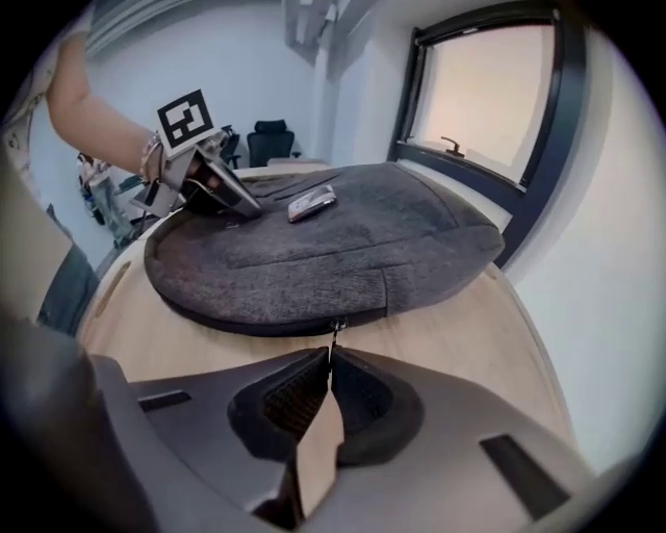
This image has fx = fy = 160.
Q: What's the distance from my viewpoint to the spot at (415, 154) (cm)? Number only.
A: 72.0
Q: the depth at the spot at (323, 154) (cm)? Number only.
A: 135.1
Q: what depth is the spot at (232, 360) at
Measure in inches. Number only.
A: 4.3
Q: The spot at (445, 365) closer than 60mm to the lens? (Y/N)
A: N
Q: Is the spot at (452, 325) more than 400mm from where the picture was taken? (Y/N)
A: N
